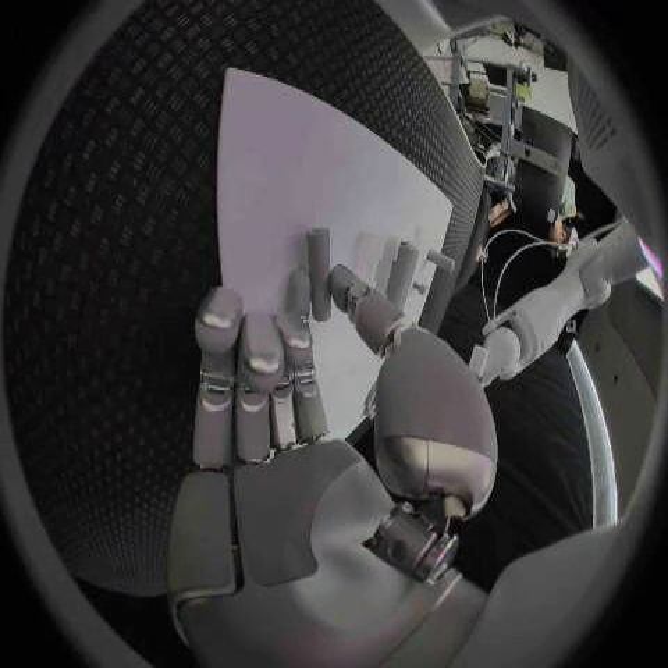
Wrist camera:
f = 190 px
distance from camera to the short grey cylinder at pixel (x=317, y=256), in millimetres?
116
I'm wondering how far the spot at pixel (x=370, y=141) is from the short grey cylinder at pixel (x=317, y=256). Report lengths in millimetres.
87
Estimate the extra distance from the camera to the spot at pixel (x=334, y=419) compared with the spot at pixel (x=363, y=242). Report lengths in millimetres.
119
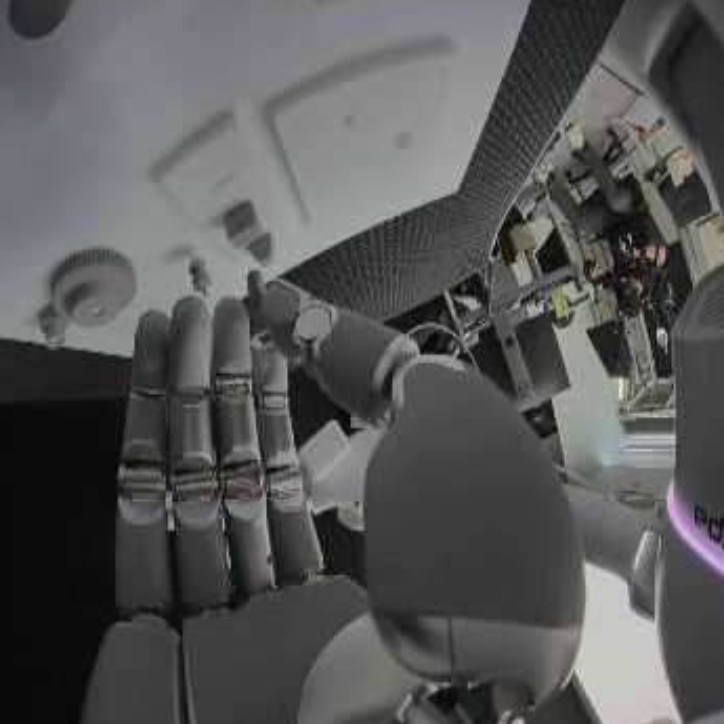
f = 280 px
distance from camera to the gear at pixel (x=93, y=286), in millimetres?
124
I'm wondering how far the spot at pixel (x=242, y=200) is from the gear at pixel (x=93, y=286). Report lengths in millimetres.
107
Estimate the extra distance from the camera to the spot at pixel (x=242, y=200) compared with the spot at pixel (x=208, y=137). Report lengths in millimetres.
49
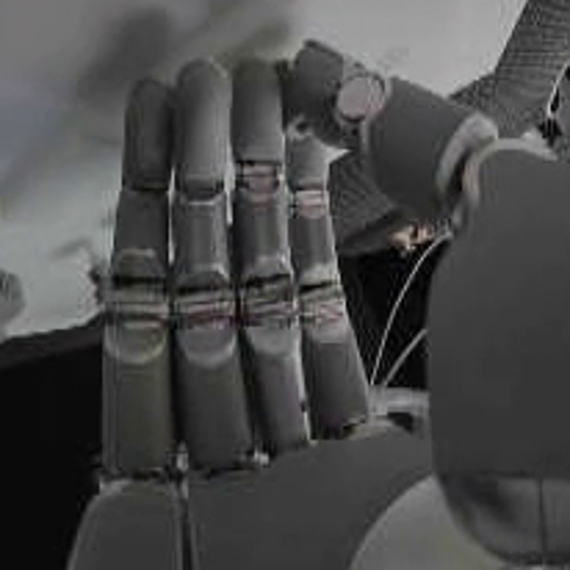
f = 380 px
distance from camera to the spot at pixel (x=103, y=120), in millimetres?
106
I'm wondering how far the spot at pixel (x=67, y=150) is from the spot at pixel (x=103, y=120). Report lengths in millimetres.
17
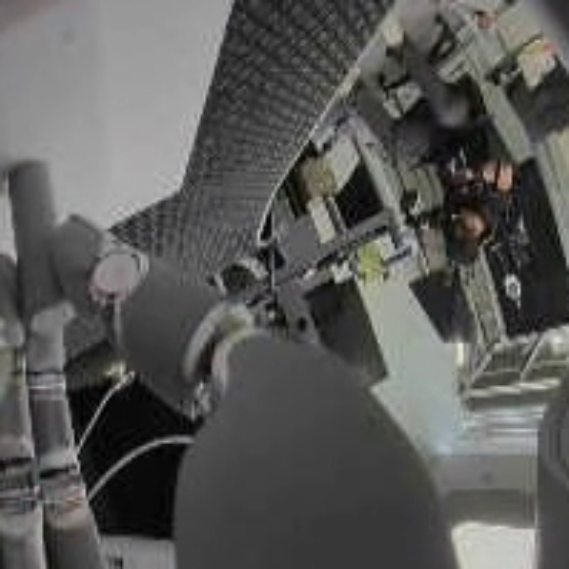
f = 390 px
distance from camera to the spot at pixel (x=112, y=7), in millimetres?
89
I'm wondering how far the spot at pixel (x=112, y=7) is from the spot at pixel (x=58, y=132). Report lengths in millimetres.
43
